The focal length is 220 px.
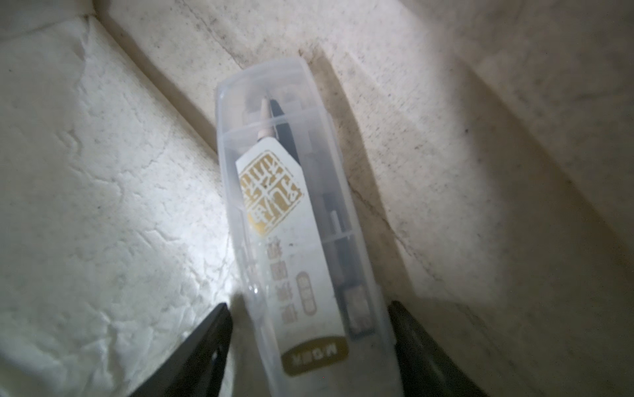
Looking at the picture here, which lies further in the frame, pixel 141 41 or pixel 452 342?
pixel 141 41

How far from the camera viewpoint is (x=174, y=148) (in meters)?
0.11

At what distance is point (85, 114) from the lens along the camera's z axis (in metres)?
0.11

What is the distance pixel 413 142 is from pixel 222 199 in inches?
3.44

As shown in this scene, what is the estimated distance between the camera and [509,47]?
0.09 m

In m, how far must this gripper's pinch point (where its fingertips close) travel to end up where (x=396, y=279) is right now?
0.04

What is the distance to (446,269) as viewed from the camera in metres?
0.09

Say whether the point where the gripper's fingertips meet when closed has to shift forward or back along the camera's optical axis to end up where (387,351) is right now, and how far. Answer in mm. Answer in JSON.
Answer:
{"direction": "back", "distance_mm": 21}

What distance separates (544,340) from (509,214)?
0.154ft

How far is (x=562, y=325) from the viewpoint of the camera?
0.09 meters

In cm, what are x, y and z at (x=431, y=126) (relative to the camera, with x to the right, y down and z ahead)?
(5.2, -2.7, 9.5)

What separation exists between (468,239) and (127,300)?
148 millimetres

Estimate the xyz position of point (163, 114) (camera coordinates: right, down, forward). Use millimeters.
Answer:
(-72, -36, 109)

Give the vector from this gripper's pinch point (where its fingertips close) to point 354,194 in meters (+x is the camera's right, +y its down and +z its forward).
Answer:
(0.019, -0.050, 0.004)

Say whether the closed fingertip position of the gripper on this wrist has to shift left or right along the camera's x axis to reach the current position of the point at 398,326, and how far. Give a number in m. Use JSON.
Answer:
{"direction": "right", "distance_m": 0.030}

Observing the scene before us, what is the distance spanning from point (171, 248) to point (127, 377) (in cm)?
5.3

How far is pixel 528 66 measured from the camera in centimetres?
8.7

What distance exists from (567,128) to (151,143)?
0.581ft

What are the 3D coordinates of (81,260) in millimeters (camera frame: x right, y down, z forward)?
(-104, 28, 101)

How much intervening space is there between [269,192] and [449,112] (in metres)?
0.08

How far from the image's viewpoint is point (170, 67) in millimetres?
112

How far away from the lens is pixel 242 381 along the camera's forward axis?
0.09m

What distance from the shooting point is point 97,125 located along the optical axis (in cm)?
11.1
